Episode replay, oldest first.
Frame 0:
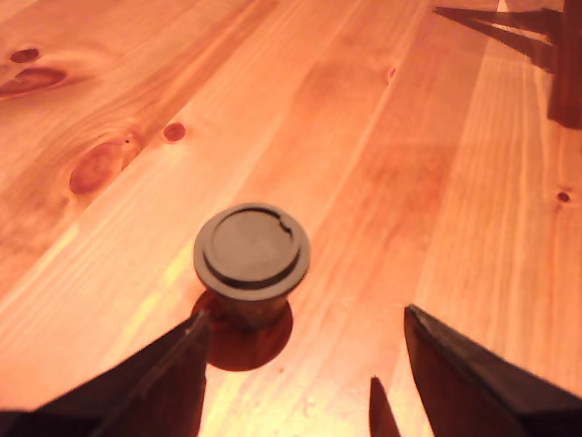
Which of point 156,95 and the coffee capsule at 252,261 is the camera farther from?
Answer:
That would be point 156,95.
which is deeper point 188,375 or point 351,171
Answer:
Point 351,171, I'd say.
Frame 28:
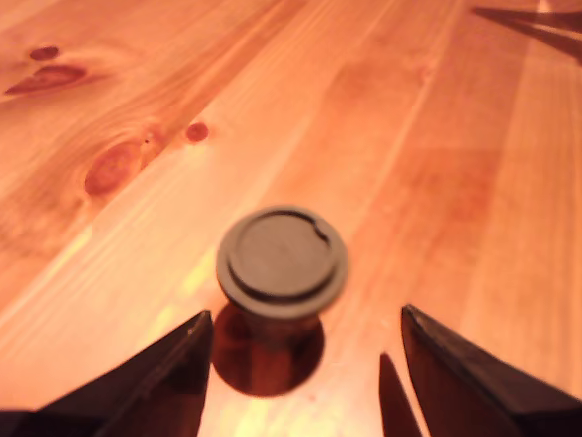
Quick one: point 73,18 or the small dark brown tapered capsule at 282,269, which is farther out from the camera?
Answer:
I think point 73,18.
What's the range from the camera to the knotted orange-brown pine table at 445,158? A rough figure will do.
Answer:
207 mm, roughly.
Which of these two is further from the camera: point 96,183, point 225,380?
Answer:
Farther: point 96,183
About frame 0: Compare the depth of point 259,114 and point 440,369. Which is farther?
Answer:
I think point 259,114.
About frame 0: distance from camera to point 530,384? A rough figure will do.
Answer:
About 82 mm.
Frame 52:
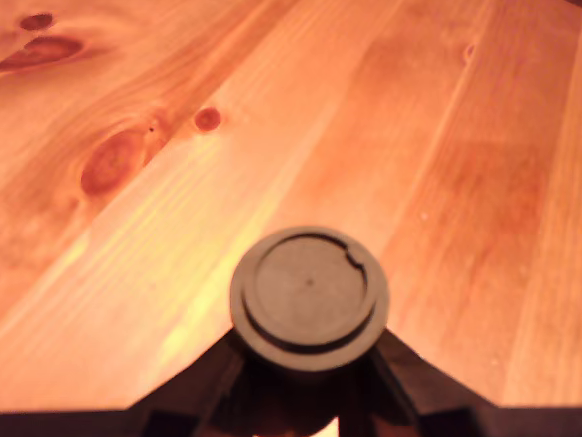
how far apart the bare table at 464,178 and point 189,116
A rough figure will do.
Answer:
Roughly 112 mm in a straight line.
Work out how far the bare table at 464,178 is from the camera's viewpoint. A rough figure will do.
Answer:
174 mm.
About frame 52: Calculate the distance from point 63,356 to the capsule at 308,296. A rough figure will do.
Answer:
Somewhere around 78 mm.
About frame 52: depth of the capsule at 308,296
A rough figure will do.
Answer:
95 mm from the camera.
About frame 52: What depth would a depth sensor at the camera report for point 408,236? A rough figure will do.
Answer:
Looks like 157 mm.
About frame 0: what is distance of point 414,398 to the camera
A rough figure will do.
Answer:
Approximately 150 mm.
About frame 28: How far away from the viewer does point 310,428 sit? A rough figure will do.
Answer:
Depth: 129 mm.
